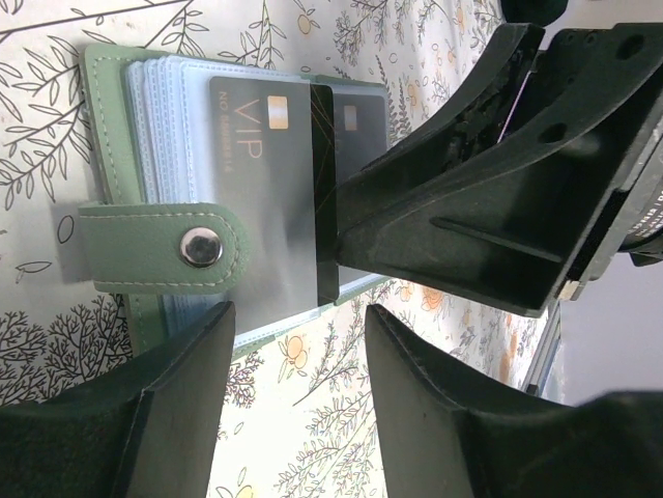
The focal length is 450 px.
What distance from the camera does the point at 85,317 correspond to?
0.117 m

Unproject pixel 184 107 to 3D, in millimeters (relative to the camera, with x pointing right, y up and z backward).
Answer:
(-44, 42, -130)

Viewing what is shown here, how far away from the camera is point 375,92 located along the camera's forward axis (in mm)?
218

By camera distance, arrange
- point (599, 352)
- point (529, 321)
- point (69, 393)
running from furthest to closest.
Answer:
1. point (599, 352)
2. point (529, 321)
3. point (69, 393)

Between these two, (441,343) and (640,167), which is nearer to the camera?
(640,167)

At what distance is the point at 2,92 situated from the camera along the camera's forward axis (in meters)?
0.100

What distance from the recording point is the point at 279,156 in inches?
6.15

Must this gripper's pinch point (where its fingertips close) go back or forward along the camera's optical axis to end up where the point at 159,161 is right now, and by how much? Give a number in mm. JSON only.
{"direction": "back", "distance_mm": 23}

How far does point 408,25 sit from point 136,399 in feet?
0.900

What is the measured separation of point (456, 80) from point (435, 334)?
0.191m

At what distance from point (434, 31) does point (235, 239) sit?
26.8cm

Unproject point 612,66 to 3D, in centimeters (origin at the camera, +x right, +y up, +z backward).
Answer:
(8.8, 5.7, -14.4)

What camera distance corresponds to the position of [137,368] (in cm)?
8.6

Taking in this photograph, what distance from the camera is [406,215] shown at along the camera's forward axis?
152mm

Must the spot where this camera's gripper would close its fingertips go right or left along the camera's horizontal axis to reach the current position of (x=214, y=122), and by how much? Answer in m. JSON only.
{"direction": "left", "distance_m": 0.025}

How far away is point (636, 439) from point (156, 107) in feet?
0.421

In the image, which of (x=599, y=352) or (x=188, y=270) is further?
(x=599, y=352)

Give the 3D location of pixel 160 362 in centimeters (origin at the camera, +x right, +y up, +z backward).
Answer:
(-3.5, -2.3, -8.9)

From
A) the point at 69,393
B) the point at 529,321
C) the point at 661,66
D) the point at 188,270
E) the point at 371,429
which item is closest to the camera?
the point at 69,393

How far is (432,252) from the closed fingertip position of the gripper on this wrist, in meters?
0.052

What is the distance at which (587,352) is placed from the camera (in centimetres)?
73.4

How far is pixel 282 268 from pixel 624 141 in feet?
0.392

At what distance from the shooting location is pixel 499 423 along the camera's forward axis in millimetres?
47

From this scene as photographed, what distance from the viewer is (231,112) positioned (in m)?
0.141

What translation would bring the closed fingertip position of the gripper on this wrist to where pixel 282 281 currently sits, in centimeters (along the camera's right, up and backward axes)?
(-0.7, 0.8, -1.5)

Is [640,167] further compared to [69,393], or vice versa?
[640,167]
